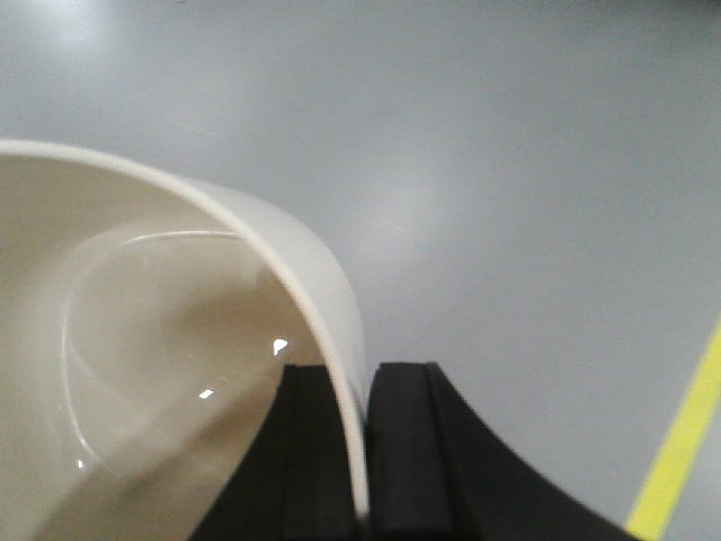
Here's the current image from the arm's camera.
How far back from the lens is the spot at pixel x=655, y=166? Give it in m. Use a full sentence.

Measured from the camera, the spot at pixel x=655, y=166 is 1.36 m away.

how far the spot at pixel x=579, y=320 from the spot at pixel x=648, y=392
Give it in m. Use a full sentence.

A straight line from the spot at pixel x=579, y=320 to the spot at pixel x=648, y=392 would be 0.22 m long.

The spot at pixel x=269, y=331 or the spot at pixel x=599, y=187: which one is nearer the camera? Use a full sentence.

Of the spot at pixel x=599, y=187 and the spot at pixel x=269, y=331, the one nearer the lens is the spot at pixel x=269, y=331.

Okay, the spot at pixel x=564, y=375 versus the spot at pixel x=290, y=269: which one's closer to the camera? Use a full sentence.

Between the spot at pixel x=564, y=375 and the spot at pixel x=290, y=269, the one more in the foreground is the spot at pixel x=290, y=269.

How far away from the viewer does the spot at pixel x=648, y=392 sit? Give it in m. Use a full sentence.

Seen from the camera, the spot at pixel x=648, y=392 lies at a depth of 1.24 m.

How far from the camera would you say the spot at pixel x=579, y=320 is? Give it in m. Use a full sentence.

In this image, the depth of the spot at pixel x=579, y=320 is roughly 1.37 m.

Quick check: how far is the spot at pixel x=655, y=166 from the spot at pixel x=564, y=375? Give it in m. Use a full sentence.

As the crow flies, the spot at pixel x=655, y=166 to the spot at pixel x=564, y=375 is 0.55 m.

